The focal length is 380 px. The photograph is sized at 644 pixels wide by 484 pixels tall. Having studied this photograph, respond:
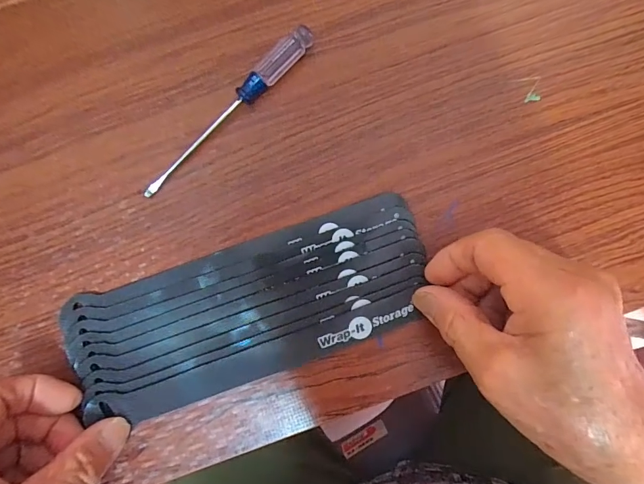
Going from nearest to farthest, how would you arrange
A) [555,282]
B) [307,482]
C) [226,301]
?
[555,282], [226,301], [307,482]

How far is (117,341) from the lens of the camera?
208 millimetres

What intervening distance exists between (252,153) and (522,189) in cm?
15.7

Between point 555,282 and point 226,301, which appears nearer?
point 555,282

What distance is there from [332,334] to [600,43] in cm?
23.2

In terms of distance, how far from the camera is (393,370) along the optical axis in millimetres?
217

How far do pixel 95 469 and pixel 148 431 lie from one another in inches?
1.18

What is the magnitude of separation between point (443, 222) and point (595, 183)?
0.093 meters

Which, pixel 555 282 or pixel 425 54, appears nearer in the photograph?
pixel 555 282

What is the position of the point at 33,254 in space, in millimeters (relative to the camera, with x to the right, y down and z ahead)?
(-162, 7, 215)

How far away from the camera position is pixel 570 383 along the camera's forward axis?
5.67 inches

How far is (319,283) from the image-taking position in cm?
21.0

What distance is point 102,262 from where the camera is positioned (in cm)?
21.5

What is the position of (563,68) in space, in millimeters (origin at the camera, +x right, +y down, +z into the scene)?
(142, -102, 225)

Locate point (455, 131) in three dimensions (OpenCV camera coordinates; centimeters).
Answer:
(7.8, -6.4, 22.2)

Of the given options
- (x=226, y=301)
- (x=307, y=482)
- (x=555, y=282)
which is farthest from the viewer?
(x=307, y=482)

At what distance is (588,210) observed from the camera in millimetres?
222

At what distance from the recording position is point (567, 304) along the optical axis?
0.466ft

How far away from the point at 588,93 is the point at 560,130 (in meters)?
0.028

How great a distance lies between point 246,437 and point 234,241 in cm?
11.0

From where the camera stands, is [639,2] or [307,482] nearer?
[639,2]

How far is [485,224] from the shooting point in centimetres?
22.0

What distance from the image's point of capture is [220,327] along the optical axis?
0.209 meters
